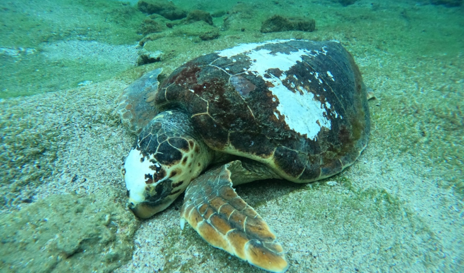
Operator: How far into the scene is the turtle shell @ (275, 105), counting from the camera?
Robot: 66.1cm.
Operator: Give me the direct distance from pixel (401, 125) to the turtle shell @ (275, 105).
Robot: 57.5cm.
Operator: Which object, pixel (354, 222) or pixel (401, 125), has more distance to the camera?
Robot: Pixel (401, 125).
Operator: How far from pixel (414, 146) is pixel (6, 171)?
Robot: 126.0cm.
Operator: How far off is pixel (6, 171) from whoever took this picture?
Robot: 61.9cm.
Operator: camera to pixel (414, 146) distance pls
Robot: 79.8cm.
